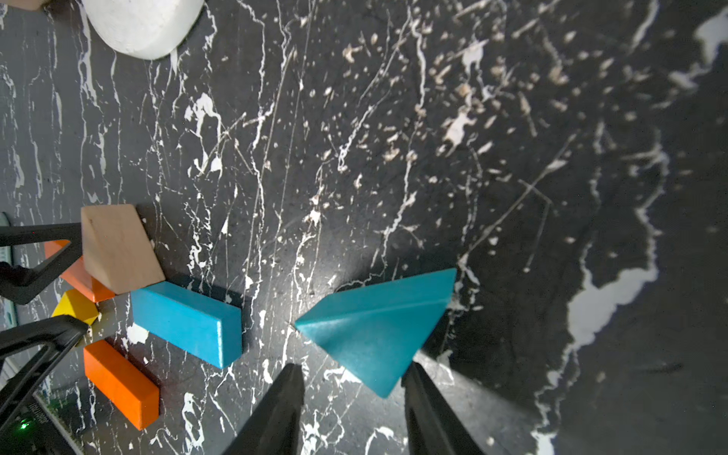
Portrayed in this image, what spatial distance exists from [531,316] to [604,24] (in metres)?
0.085

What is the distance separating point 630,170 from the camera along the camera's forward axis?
7.4cm

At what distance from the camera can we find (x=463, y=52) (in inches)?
3.44

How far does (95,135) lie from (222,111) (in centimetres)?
14.1

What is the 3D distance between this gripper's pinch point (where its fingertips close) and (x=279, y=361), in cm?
6.7

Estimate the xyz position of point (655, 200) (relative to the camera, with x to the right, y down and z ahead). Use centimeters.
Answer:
(8.6, -0.8, 7.3)

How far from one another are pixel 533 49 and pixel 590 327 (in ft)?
0.278

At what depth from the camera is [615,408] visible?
0.270 feet

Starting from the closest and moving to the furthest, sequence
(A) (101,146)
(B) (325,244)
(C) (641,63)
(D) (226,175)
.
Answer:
(C) (641,63) < (B) (325,244) < (D) (226,175) < (A) (101,146)

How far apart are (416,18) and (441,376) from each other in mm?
130

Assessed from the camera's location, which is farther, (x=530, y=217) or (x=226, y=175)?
(x=226, y=175)

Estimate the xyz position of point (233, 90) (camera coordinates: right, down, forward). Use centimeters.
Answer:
(-6.2, -6.8, 13.2)

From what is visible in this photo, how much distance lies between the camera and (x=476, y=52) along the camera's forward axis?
0.086 meters

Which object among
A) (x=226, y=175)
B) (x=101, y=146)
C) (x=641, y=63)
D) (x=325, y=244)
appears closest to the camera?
(x=641, y=63)

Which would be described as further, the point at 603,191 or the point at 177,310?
the point at 177,310

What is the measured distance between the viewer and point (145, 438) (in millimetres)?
229

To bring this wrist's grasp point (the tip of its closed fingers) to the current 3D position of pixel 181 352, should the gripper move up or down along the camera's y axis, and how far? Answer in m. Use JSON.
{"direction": "down", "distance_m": 0.032}

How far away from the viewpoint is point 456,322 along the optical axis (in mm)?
100

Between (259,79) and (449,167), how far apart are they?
0.099m

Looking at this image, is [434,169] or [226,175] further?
[226,175]

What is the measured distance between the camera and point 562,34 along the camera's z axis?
0.076m

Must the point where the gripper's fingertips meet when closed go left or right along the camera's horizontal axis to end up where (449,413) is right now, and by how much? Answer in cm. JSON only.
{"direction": "right", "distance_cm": 2.5}

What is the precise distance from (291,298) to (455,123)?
0.351 ft

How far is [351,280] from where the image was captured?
0.386 feet

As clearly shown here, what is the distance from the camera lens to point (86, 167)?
20.9 centimetres

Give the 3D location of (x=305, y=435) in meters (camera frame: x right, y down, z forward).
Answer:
(-0.027, 0.107, 0.143)

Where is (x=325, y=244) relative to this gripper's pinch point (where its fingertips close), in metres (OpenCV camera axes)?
(-0.014, -0.044, 0.026)
